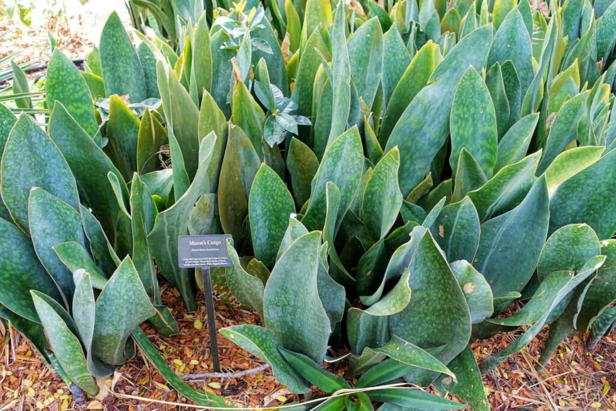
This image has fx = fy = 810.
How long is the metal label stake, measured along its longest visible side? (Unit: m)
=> 0.35 meters
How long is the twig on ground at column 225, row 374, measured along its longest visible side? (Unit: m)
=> 0.25 meters
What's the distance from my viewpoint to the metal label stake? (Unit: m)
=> 2.09 meters
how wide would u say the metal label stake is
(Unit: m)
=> 0.13 meters
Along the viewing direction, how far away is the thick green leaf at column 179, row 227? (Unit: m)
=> 2.22 meters
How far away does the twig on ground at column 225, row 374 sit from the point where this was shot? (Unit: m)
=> 2.33 meters
